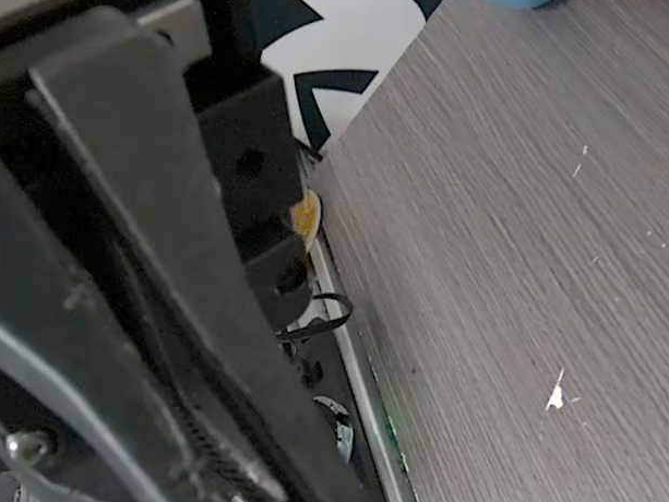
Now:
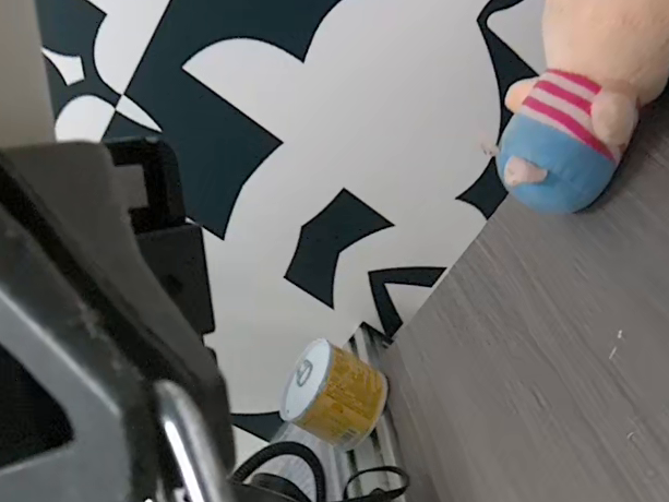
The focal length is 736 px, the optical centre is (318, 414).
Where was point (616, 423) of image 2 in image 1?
[580, 248]
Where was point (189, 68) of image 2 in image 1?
out of view
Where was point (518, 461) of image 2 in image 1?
[472, 288]
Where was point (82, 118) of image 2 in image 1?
out of view
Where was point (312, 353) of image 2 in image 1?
hidden
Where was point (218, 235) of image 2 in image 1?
hidden
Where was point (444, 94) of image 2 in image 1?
out of view
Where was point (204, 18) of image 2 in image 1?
out of view
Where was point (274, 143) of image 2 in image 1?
out of view
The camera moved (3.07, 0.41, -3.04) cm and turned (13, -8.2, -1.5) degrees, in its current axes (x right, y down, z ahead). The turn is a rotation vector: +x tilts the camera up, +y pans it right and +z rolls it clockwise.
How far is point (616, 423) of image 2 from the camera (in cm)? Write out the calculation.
In image 1: (580, 248)
Lens distortion: small, but non-square pixels can throw off triangulation
Depth by eye ~ 40.0 cm
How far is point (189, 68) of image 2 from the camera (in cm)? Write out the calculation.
In image 1: out of view, so can't triangulate
Depth by eye ~ 59.1 cm
